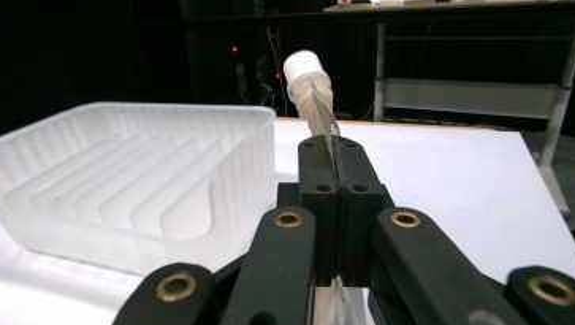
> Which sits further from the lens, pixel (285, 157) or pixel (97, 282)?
pixel (285, 157)
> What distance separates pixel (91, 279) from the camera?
~27.7 cm
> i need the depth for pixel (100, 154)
~35.1 cm
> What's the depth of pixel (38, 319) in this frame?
~24.8 cm
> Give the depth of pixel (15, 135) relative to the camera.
~31.8 cm
